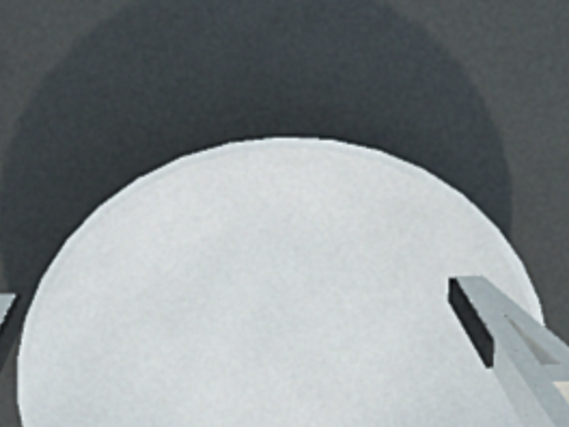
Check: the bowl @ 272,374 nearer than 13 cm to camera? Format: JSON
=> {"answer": false}
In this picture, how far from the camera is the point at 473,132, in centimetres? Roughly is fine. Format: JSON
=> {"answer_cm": 24}
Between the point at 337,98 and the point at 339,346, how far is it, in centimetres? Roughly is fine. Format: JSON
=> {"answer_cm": 9}
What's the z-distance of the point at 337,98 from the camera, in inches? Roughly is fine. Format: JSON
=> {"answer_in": 9}
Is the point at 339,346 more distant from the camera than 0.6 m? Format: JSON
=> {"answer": false}
